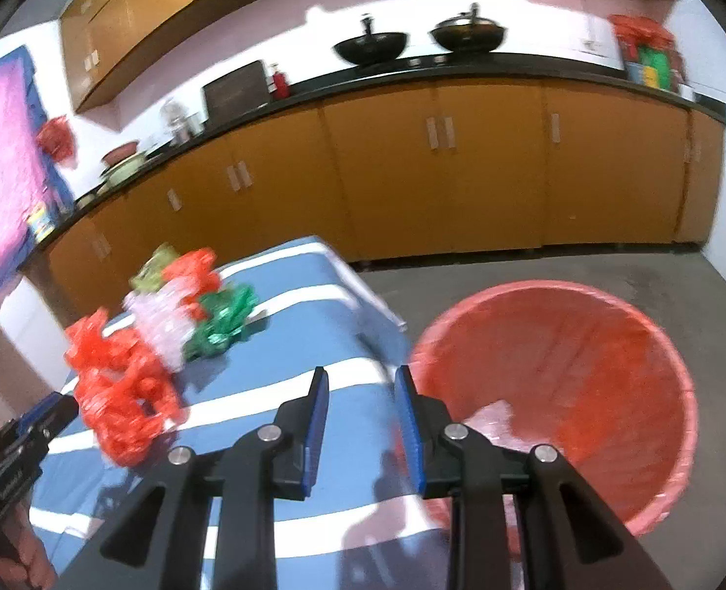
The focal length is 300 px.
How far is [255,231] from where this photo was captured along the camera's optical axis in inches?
47.94

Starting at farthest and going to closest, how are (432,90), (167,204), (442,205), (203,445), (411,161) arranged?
(167,204), (442,205), (411,161), (432,90), (203,445)

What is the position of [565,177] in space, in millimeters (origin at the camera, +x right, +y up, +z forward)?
(736, 433, 854)

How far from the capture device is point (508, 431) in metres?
0.361

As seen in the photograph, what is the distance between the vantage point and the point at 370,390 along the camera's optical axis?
244 mm

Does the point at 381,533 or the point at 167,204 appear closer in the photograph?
the point at 381,533

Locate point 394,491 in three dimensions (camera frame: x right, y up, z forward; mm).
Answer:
(21, -130, 169)

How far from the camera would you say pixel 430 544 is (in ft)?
0.446

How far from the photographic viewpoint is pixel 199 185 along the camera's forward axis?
1.101 m

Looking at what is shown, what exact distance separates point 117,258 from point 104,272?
4.43 inches

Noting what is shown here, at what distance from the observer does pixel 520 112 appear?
29.82 inches

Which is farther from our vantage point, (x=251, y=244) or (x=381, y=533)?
(x=251, y=244)

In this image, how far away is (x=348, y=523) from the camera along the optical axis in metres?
0.155

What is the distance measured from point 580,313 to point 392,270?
3.284ft

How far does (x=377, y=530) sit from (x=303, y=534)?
0.168 ft

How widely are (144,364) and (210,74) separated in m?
1.805

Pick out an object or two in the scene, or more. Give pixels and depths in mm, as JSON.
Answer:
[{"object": "bin", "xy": [560, 385], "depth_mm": 328}]

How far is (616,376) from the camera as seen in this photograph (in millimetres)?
243
